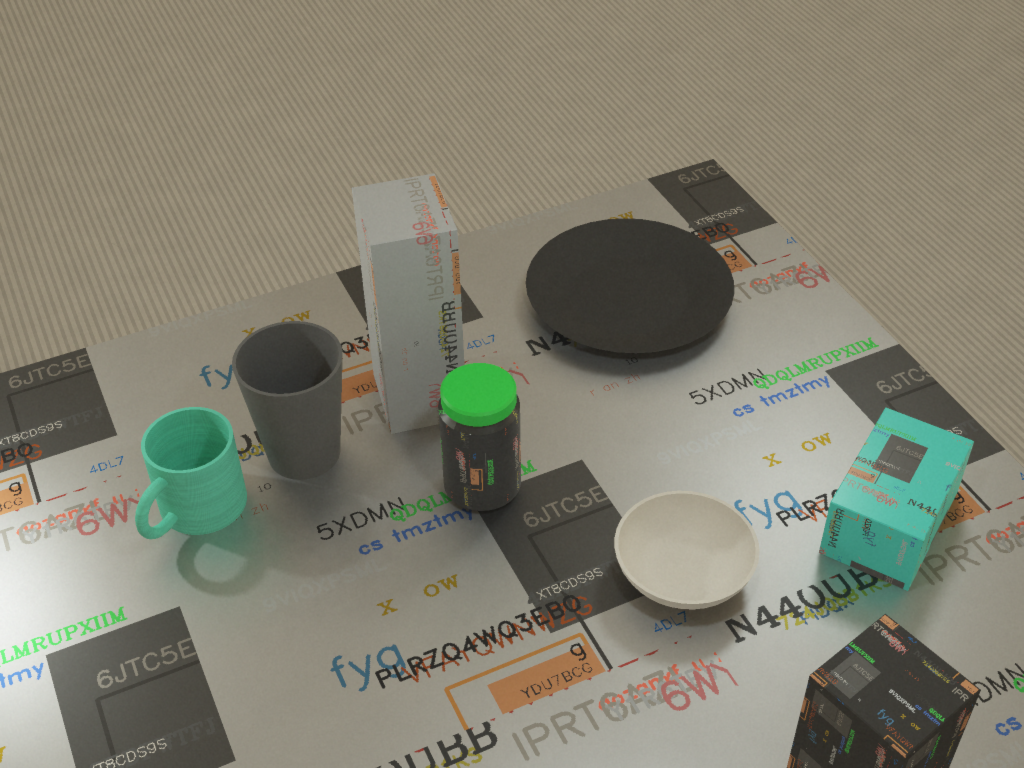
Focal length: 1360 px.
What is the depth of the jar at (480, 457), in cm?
114.7
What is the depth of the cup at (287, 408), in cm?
115.1
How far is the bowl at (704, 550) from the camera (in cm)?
105.6
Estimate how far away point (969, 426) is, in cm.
118.3
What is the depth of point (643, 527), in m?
1.087
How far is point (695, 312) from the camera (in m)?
1.282
